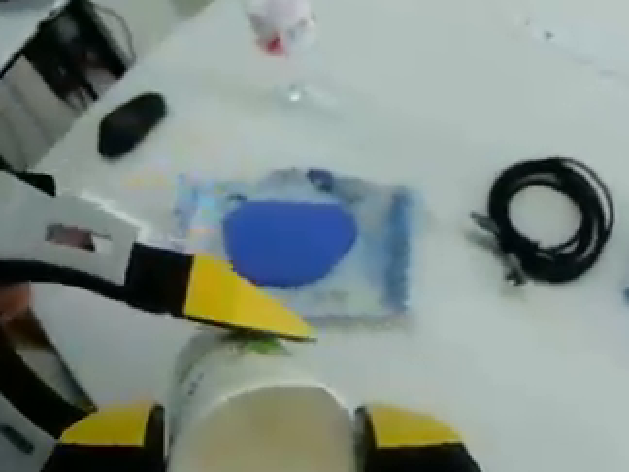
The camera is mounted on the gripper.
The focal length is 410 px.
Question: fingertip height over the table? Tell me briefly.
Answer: I'd estimate 5.7 inches.

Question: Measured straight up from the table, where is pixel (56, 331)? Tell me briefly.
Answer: Its height is 0.0 inches.

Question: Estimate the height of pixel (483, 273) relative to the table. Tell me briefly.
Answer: Its height is 0.0 inches.

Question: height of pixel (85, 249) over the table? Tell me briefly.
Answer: It's 7.4 inches up.

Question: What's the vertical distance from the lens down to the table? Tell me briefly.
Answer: It's 10.9 inches up.

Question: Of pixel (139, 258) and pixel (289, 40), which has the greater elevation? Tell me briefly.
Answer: Pixel (139, 258) is higher.

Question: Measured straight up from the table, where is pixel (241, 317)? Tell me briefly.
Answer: It's 6.3 inches up.

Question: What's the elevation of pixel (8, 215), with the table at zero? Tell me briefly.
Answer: It's 8.1 inches up.

